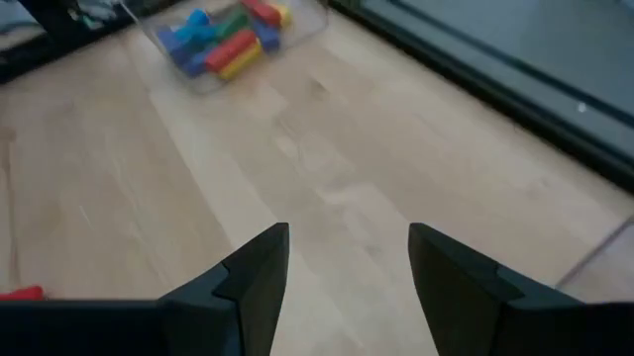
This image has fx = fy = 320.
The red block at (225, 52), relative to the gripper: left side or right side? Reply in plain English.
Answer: Measured against the claw, the red block at (225, 52) lies left.
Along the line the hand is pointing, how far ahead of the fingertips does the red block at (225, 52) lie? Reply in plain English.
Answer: Looking down the gripper's axis, the fingertips are behind the red block at (225, 52) by 35.0 centimetres.
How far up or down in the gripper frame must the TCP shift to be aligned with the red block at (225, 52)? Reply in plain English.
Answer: For the arm to point straight at the red block at (225, 52), its up/down shift in the gripper's own frame is 6.4 centimetres up.
